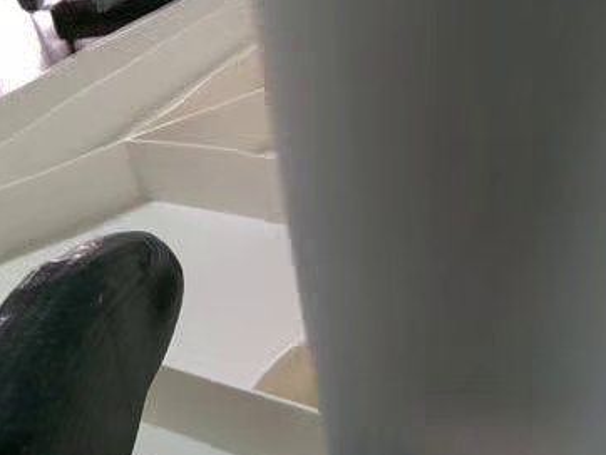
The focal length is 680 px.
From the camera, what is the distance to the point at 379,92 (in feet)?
0.177

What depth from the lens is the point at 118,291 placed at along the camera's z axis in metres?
0.076

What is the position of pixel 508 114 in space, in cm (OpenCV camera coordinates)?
(1.7, -0.9, 5.4)

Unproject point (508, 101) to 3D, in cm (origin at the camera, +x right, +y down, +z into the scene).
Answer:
(1.6, -1.0, 5.3)

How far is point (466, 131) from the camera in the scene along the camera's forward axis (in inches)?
2.14

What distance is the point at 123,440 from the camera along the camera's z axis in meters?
0.075

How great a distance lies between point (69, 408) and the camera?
2.56 inches

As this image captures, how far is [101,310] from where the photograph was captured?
73mm

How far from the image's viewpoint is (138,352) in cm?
7.9

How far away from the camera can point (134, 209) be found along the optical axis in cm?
42.8

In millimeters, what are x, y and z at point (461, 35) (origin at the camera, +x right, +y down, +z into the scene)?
(12, -15, 51)

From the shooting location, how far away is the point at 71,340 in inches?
2.70
